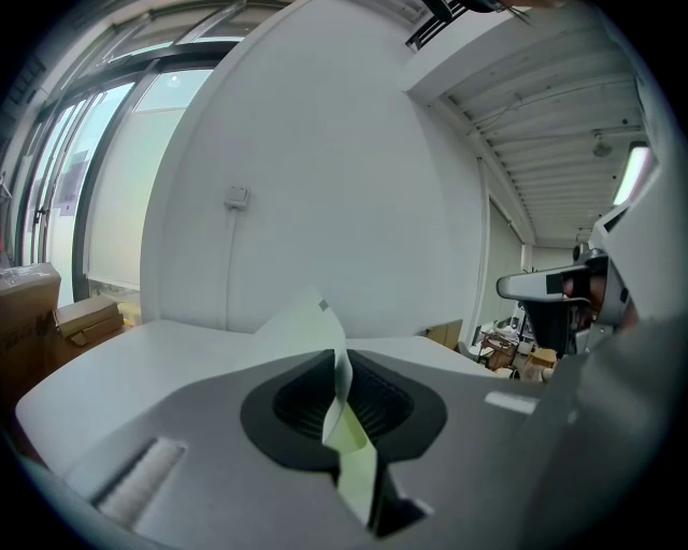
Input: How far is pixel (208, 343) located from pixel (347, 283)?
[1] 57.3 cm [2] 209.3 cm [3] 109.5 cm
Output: 1
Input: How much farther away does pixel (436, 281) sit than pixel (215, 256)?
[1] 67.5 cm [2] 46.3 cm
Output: 2
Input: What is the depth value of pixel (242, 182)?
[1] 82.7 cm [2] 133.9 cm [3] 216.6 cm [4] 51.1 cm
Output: 4
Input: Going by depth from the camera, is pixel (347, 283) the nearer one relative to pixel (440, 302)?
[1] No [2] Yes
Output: 2
